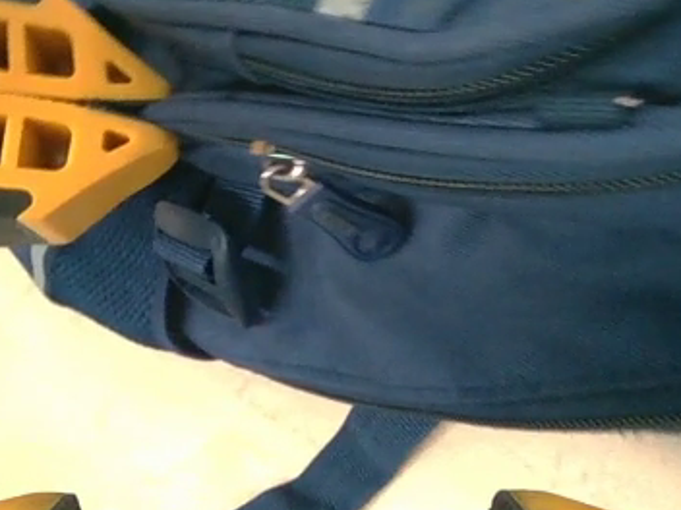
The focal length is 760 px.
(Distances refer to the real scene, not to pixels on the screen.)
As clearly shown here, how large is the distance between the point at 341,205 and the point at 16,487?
9.60 inches

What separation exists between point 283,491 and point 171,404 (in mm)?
69

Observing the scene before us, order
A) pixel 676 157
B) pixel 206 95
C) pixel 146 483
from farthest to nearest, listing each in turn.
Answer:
1. pixel 146 483
2. pixel 206 95
3. pixel 676 157

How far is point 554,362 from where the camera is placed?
0.168 metres

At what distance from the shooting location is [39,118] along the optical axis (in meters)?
0.142

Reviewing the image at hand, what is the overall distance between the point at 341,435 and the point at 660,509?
0.091 metres

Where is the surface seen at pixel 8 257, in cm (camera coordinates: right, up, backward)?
(-17.1, -0.2, -37.8)

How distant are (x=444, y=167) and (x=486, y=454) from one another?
0.114 meters

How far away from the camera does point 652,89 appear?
4.56 inches

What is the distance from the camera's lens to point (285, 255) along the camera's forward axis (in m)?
0.197

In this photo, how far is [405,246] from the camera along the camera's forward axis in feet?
0.591

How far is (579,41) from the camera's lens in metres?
0.113

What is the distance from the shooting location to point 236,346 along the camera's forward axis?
208mm

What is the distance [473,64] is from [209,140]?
6.1 cm

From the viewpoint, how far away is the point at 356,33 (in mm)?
130

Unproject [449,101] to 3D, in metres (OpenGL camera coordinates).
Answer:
(0.018, 0.025, -0.126)

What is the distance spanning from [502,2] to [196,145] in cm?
7.4

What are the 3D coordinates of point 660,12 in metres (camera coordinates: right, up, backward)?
(0.046, 0.035, -0.111)

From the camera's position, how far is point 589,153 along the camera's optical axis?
11.6 centimetres

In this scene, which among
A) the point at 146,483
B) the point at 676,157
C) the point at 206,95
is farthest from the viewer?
the point at 146,483

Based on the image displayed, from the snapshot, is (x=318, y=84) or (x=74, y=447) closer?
(x=318, y=84)

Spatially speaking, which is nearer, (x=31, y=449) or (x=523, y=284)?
(x=523, y=284)

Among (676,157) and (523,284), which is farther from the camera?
(523,284)
